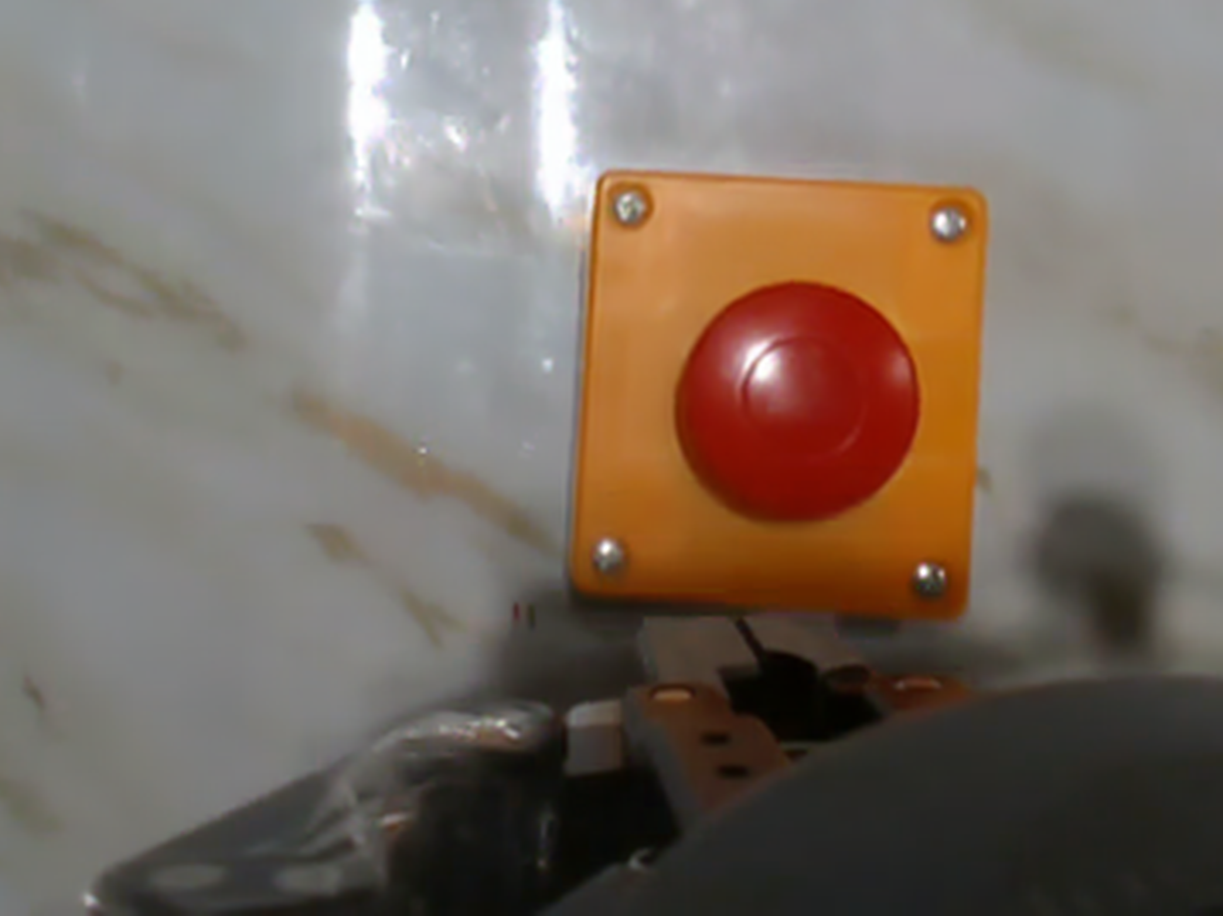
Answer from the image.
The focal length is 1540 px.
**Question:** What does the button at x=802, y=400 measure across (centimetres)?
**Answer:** about 4.1 cm

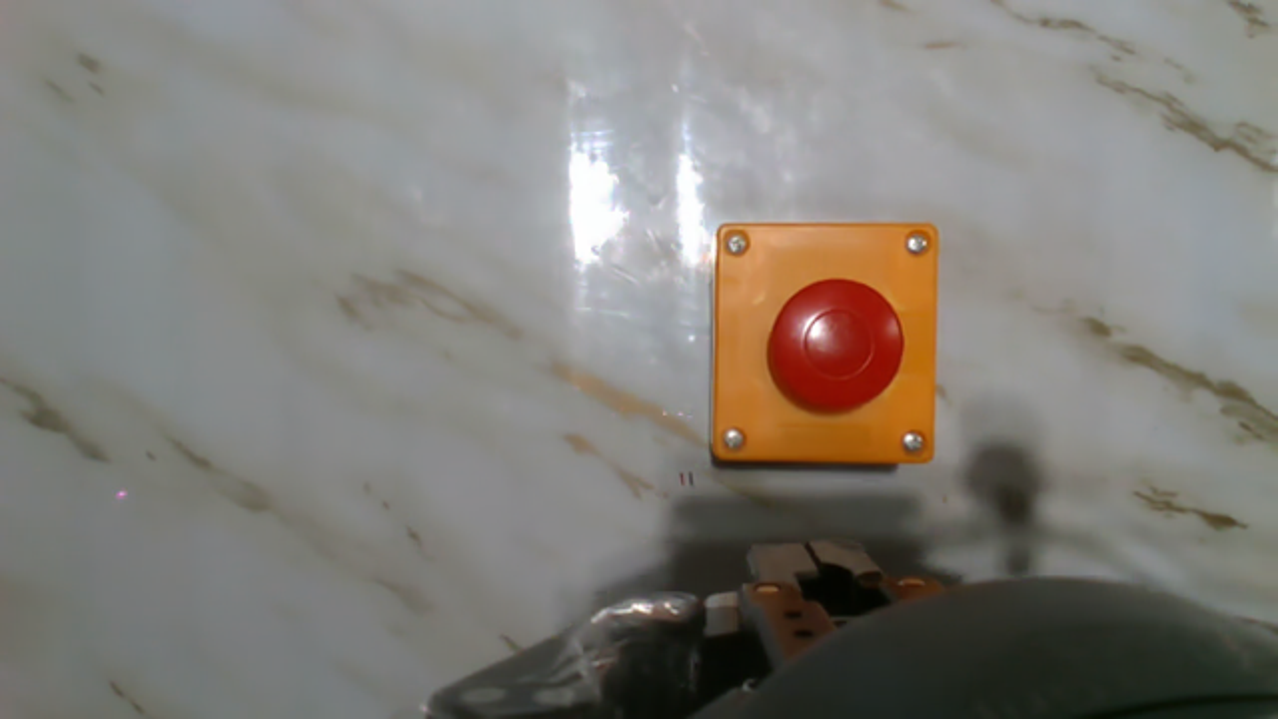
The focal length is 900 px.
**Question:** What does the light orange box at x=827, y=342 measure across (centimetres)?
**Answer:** about 7.2 cm

